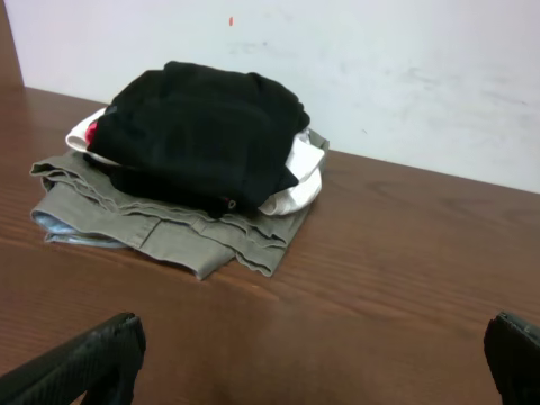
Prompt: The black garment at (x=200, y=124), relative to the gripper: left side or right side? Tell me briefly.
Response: Left, no doubt.

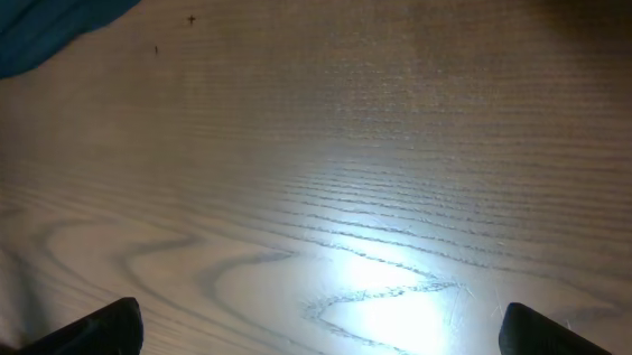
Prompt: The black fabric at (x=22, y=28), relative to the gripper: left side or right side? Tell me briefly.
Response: Left, no doubt.

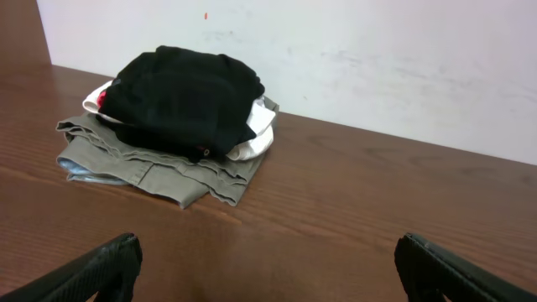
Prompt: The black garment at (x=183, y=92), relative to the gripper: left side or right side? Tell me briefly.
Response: Left, no doubt.

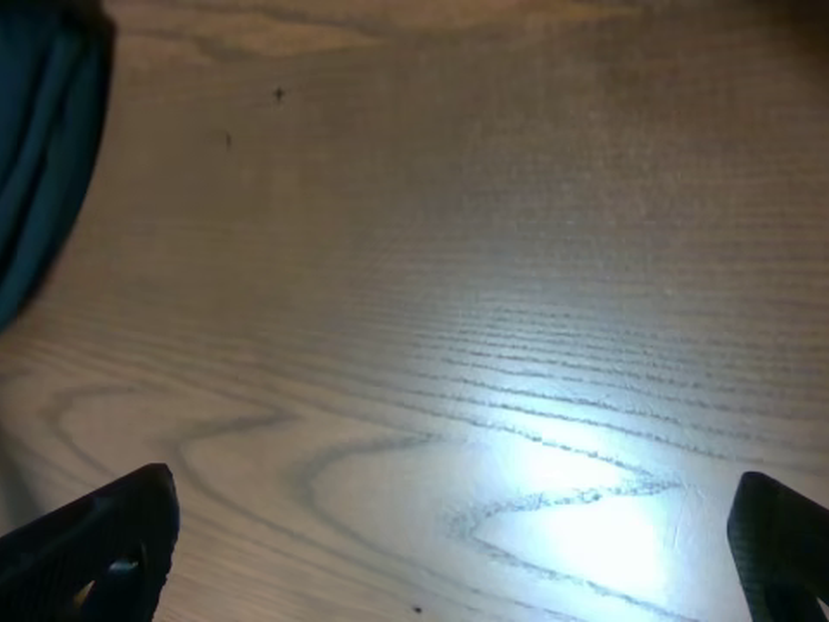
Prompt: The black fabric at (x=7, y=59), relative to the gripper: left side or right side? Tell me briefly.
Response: Left, no doubt.

